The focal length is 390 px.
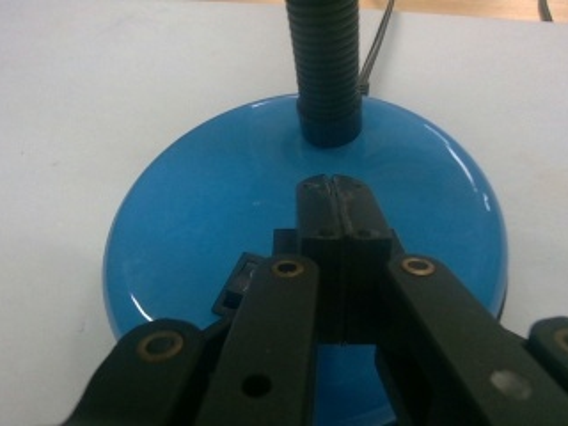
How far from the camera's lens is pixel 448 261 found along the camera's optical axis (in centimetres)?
11.0

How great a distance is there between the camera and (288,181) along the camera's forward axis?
0.136 meters

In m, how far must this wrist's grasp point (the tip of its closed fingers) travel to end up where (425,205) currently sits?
0.035

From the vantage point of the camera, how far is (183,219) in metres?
0.132

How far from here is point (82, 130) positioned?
0.715 ft

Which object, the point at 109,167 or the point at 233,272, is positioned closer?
the point at 233,272

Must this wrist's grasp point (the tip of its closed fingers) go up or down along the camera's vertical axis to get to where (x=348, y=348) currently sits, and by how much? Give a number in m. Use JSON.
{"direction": "down", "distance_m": 0.026}

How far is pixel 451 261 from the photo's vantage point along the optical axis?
0.361ft

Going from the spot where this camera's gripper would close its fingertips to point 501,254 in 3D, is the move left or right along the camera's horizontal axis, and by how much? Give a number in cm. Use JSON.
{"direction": "right", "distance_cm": 5.1}

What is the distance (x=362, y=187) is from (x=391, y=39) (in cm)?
17.2

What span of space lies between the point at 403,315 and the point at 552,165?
13.6cm

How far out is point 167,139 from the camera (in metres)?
0.202

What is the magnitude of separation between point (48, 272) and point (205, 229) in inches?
3.03

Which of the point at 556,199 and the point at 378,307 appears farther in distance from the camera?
the point at 556,199

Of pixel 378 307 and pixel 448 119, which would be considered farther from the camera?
pixel 448 119

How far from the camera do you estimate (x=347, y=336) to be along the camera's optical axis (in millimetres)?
78

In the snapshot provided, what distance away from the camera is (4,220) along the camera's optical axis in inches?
7.10

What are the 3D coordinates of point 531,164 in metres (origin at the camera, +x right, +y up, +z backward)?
(0.105, 0.021, -0.158)

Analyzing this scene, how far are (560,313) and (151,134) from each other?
19.6 centimetres

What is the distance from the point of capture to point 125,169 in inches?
7.54

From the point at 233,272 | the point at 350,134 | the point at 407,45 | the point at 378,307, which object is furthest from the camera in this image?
the point at 407,45

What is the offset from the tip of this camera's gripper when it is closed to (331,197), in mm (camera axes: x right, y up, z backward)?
(-2, 10, 18)

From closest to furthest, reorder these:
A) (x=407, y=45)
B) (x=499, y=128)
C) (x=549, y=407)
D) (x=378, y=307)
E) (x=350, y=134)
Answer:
(x=549, y=407) < (x=378, y=307) < (x=350, y=134) < (x=499, y=128) < (x=407, y=45)

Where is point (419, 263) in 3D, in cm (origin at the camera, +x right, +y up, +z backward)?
(2.6, -1.0, -7.2)

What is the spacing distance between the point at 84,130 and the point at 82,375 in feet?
0.459

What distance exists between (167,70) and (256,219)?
16.4 centimetres

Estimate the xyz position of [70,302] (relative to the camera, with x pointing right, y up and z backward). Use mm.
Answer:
(-80, -34, -148)
